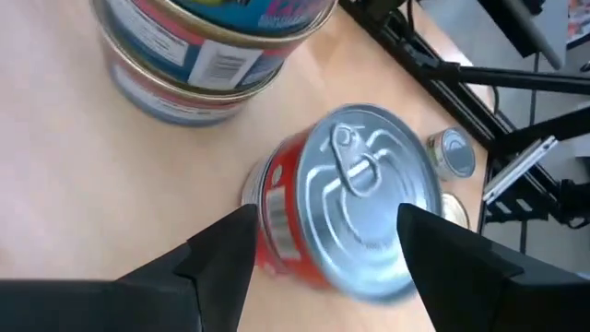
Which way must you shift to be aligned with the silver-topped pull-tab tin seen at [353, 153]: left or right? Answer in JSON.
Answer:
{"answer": "right"}
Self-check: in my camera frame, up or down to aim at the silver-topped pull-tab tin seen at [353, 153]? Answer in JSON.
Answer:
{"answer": "up"}
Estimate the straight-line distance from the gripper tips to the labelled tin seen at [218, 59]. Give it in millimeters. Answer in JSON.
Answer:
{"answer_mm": 68}
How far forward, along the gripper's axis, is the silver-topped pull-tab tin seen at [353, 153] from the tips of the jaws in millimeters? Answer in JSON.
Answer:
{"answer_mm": 22}
